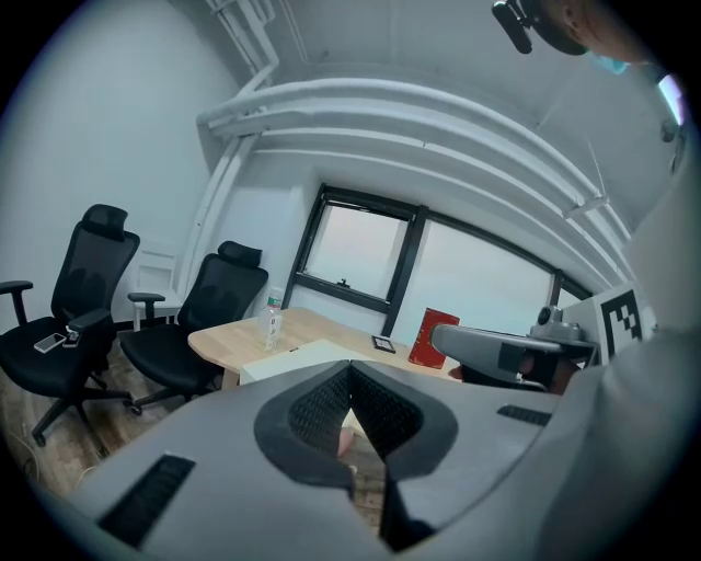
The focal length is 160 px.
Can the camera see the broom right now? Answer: nope
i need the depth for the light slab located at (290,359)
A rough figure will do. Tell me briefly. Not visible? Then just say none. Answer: About 0.39 m.
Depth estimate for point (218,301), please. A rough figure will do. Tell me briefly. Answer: Around 0.92 m.
